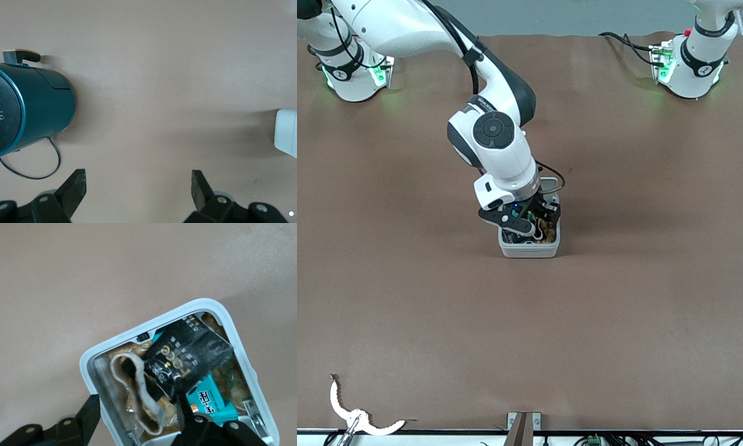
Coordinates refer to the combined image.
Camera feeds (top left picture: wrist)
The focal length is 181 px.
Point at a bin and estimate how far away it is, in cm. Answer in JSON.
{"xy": [287, 132], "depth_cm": 55.5}
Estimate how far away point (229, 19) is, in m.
0.586
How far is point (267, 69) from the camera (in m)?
0.604
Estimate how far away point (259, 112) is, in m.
0.620
